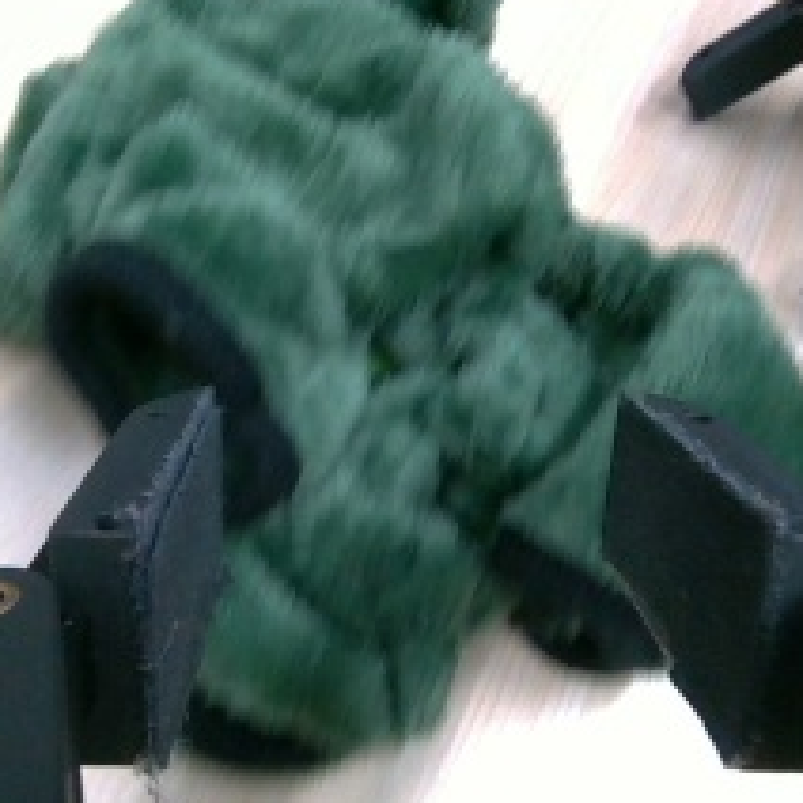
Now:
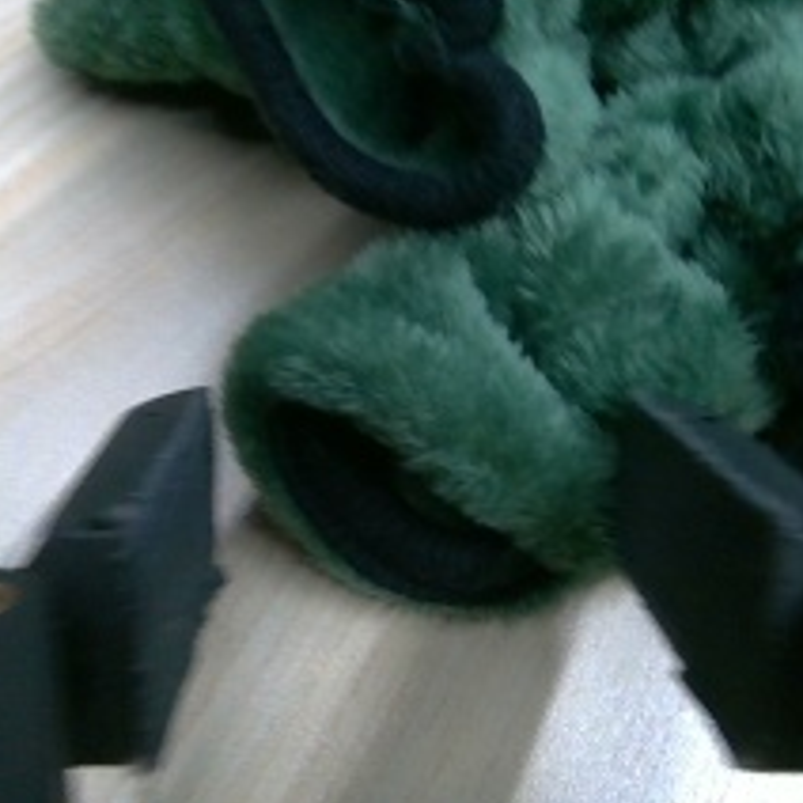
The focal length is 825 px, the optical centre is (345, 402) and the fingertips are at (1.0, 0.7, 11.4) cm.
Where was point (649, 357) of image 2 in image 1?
[395, 598]
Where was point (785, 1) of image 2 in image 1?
[505, 304]
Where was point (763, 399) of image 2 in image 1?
[503, 597]
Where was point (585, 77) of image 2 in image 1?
[359, 370]
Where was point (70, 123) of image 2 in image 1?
out of view
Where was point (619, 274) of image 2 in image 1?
[365, 544]
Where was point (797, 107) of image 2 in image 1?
[494, 412]
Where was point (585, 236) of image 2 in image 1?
[337, 520]
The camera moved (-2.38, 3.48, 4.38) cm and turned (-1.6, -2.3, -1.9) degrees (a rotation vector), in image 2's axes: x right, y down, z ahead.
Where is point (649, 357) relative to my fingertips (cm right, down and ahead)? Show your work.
In image 1: (395, 598)
Lens distortion: small
Corrected for the turn = (395, 598) rotated by (1.6, 2.3, 1.9) degrees = (422, 576)
Disparity in x = 422 - 649 = -227 px
Pixels from centre = 422 - 345 = 77 px
Depth = (focal length · move right - pixels from centre · move ahead) / disparity = (825 · (-2.38) - 77 · 4.38) / (-227) = (-1963.5 - 337.26) / (-227) = -2300.76 / (-227) = 10.1 cm
Right of the camera = (x - centre x) · depth / focal length = (649 - 345) · 10.1 / 825 = 3.7 cm
Down from the camera = (y - centre y) · depth / focal length = (357 - 402) · 10.1 / 825 = -0.6 cm
Offset = (right, down, depth) - fingertips = (3.7, -0.6, 10.1) - (1.0, 0.7, 11.4) = (2.7, -1.3, -1.3) cm
Would closing now pinch that exact spot? maybe
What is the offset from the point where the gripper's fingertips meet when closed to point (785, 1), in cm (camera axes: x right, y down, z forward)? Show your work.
In image 1: (505, 304)
Lens distortion: small
Corrected for the turn = (505, 304) rotated by (1.6, 2.3, 1.9) degrees = (544, 286)
Disparity in y = 286 - 1 = 285 px
Pixels from centre = 286 - 402 = -116 px
Depth = (focal length · move down - pixels from centre · move ahead) / disparity = (825 · 3.48 - (-116) · 4.38) / 285 = (2871 - (-508.08)) / 285 = 3379.08 / 285 = 11.9 cm
Right of the camera = (x - centre x) · depth / focal length = (785 - 345) · 11.9 / 825 = 6.3 cm
Down from the camera = (y - centre y) · depth / focal length = (1 - 402) · 11.9 / 825 = -5.8 cm
Offset = (right, down, depth) - fingertips = (6.3, -5.8, 11.9) - (1.0, 0.7, 11.4) = (5.3, -6.5, 0.5) cm
Would closing now pinch that exact spot? no
